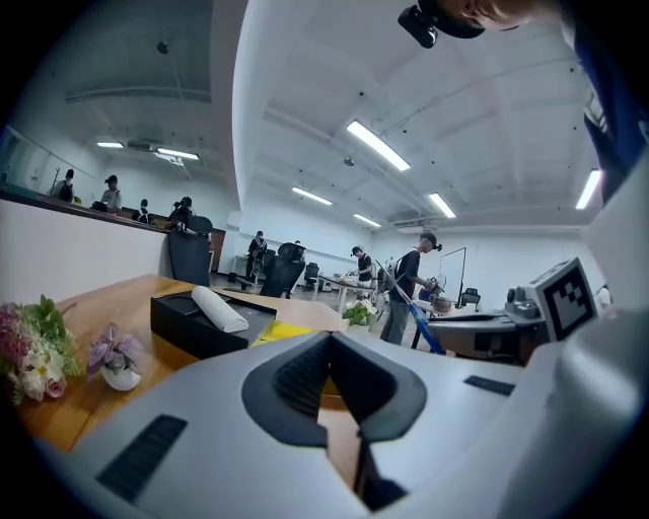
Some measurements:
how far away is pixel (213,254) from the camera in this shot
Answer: 12.9 ft.
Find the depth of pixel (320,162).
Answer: 11.3 ft.
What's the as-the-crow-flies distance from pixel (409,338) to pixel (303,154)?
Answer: 14.8 ft.
